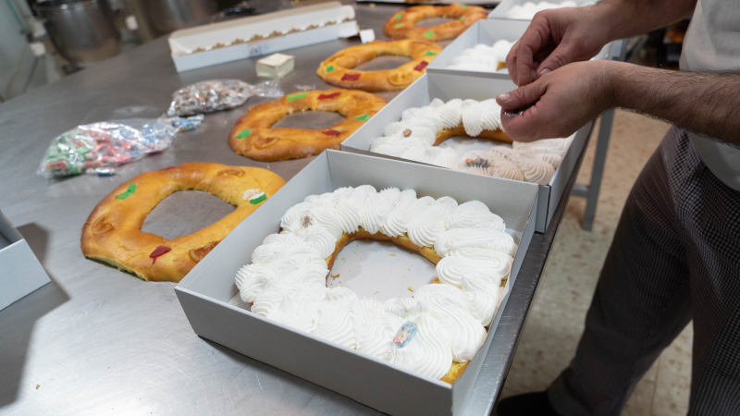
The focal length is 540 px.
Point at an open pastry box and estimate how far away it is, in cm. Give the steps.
Pixel: (463, 145)
Edges: (391, 101), (573, 169)
Size in pixels = sqrt((573 - 391)**2 + (169 - 101)**2) = 194 px
Actual size ~ 28.1 cm
Depth = focal length * actual size / size in pixels = 540 * 28.1 / 194 = 78.2 cm
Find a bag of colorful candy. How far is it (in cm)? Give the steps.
Pixel: (110, 144)
Edges: (40, 165), (201, 120)
Size in pixels = sqrt((201 - 40)**2 + (165 - 120)**2) = 167 px
Actual size ~ 24.7 cm
Depth = focal length * actual size / size in pixels = 540 * 24.7 / 167 = 79.9 cm
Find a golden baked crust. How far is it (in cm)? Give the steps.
Pixel: (153, 189)
Edges: (82, 251), (278, 176)
Size in pixels = sqrt((278 - 82)**2 + (251 - 176)**2) = 210 px
Actual size ~ 25.5 cm
Depth = focal length * actual size / size in pixels = 540 * 25.5 / 210 = 65.6 cm
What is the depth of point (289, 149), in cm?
75.5
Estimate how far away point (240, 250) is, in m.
0.553
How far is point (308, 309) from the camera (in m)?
0.490
